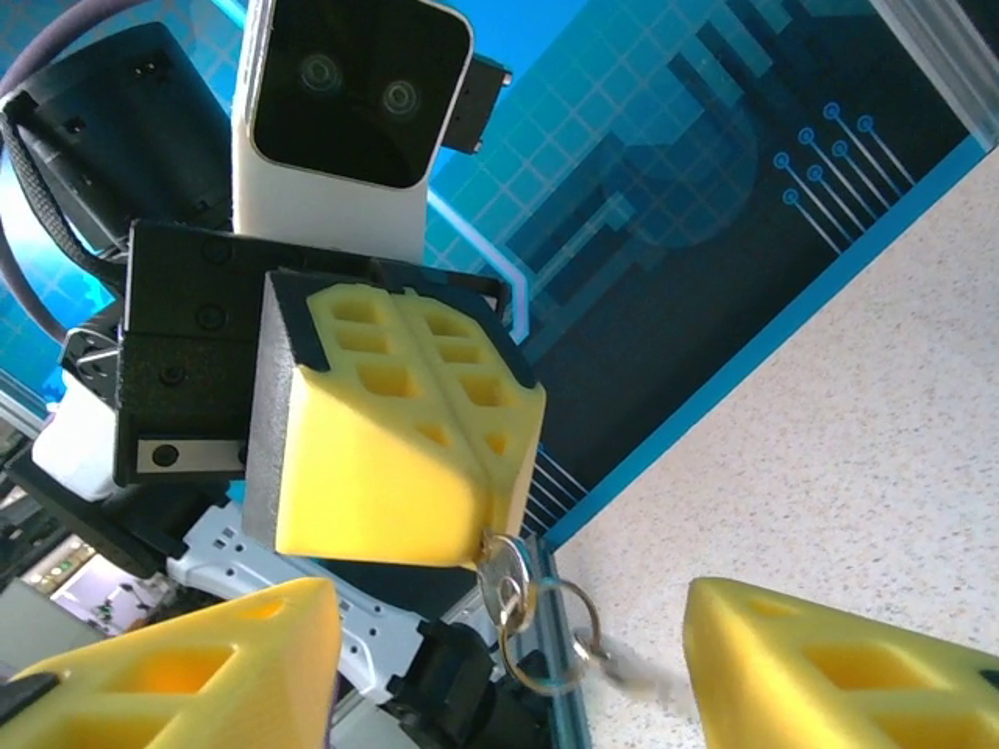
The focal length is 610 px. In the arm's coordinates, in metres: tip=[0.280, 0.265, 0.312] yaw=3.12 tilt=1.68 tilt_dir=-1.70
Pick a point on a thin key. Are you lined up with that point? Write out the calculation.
Thin key: pixel (508, 585)
Going straight down, the gripper lands at: (510, 607)
Gap right in the picture: about 0.003 m
Gap up in the picture: about -0.001 m
Picture right, in the arm's axes = (cos(yaw), sin(yaw)) = (cos(3.12), sin(3.12)) = (-1.000, 0.022)
Picture up, in the arm's axes = (-sin(yaw), cos(yaw)) = (-0.022, -1.000)
Move = gap right * picture right + gap up * picture up = 0.003 * (-1.000, 0.022) + (-0.001) * (-0.022, -1.000) = (-0.003, 0.001) m
New position = tip + move = (0.280, 0.265) + (-0.003, 0.001) = (0.277, 0.266) m
Length of the move = sqrt((-0.003)^2 + 0.001^2) = 0.003 m
Lined up (within 0.02 m)? 0.003 < 0.02, so yes
